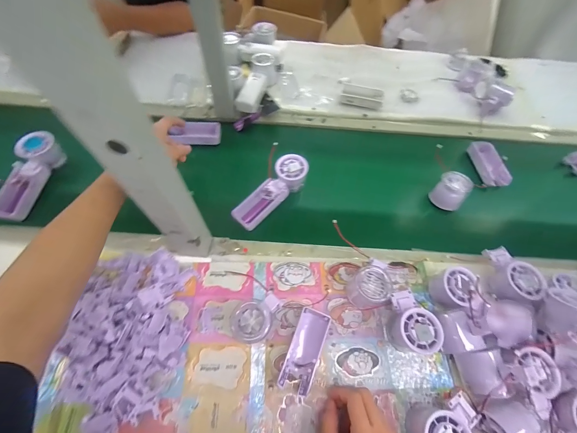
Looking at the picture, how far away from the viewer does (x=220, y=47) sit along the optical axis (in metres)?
0.473

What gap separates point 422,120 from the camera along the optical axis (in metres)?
0.646

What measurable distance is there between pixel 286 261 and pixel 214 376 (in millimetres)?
196

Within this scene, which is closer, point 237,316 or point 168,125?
point 237,316

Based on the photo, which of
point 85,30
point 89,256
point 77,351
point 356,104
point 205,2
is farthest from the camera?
point 356,104

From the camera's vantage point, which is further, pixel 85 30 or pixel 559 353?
pixel 559 353

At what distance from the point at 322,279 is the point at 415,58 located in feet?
2.308

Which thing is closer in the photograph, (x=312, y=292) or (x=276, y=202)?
(x=312, y=292)

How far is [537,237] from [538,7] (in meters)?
0.724

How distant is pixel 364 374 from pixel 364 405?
0.207 ft

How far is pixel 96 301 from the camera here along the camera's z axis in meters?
0.370

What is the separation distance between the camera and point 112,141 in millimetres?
210

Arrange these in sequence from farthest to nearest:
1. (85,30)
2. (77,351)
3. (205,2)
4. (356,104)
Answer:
1. (356,104)
2. (205,2)
3. (77,351)
4. (85,30)

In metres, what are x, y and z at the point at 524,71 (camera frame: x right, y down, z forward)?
(0.693, -0.427, 0.773)

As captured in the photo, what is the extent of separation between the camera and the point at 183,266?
42.7 cm

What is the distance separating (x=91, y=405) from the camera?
33.5 cm

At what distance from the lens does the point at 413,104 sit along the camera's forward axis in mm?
661

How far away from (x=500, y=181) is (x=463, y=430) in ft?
1.524

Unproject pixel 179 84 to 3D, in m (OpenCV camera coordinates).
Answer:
(-0.266, -0.322, 0.646)

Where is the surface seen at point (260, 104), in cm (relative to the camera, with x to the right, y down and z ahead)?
(-6.4, -26.0, 61.1)

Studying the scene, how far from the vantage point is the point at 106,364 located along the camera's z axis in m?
0.329

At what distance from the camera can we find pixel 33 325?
24.1 centimetres

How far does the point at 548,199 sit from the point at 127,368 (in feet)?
3.237
